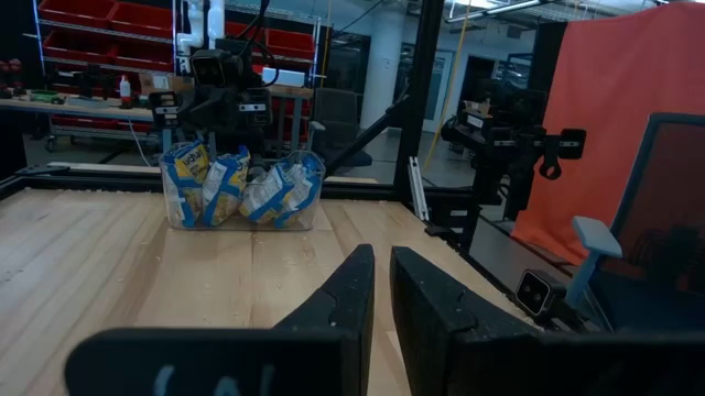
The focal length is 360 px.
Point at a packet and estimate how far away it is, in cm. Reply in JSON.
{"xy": [226, 179], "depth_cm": 53.2}
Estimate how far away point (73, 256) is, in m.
0.444
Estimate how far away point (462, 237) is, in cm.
90.4
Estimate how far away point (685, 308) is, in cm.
102.3
